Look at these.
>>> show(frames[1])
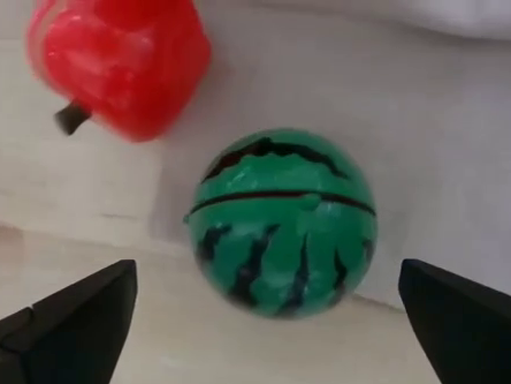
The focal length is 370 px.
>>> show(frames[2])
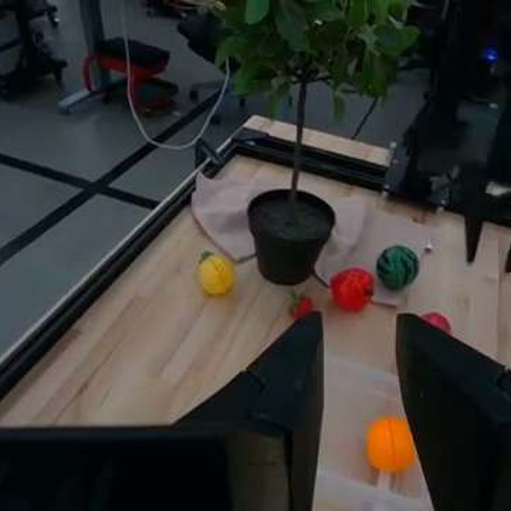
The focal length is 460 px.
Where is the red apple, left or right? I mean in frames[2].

right

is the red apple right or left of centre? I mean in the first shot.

left

